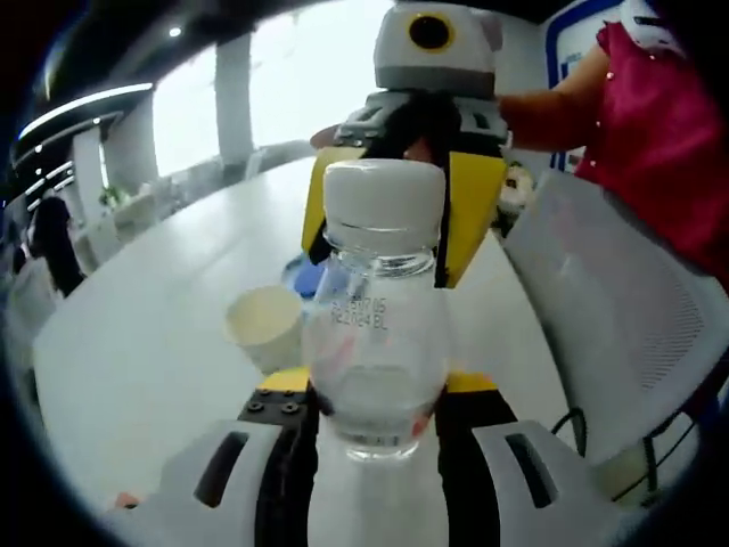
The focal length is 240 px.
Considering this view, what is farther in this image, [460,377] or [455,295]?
[455,295]

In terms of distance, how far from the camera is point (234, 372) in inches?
8.29

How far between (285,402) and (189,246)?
1.980 ft

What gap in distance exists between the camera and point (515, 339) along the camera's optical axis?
0.797 feet

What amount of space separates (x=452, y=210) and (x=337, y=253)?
4.8 cm

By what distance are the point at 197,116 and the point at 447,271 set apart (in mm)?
4030

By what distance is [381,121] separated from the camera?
0.378 feet

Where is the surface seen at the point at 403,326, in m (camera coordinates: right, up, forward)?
(0.009, -0.017, 0.068)

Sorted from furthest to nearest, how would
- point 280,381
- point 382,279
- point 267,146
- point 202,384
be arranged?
point 267,146, point 202,384, point 280,381, point 382,279

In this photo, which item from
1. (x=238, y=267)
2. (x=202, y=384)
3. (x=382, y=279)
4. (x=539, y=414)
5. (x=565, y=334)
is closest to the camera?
(x=382, y=279)

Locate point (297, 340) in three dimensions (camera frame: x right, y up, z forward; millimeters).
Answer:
(-62, -59, 183)

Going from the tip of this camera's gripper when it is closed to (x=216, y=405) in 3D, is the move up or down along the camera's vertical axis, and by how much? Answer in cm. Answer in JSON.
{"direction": "down", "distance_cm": 8.6}

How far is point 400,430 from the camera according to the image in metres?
0.077

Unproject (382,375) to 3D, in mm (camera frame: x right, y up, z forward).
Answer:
(3, -34, 70)

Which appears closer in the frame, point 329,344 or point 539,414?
point 329,344

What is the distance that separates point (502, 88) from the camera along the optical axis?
1.655 meters

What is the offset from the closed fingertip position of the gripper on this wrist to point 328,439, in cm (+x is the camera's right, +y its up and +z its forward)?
(-3.5, -9.1, 3.6)

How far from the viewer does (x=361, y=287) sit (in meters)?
0.066

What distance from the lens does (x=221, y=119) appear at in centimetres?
227.9

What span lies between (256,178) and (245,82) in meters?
2.121

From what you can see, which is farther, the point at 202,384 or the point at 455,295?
the point at 455,295

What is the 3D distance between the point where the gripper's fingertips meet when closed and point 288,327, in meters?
0.078

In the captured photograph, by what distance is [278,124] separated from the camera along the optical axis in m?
2.331

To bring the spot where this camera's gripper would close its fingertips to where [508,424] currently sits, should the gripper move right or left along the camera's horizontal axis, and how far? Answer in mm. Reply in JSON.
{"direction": "right", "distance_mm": 45}

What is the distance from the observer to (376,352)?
0.226 ft

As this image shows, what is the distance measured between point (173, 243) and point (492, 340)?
770 millimetres

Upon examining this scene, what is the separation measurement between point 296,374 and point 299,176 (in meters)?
1.216
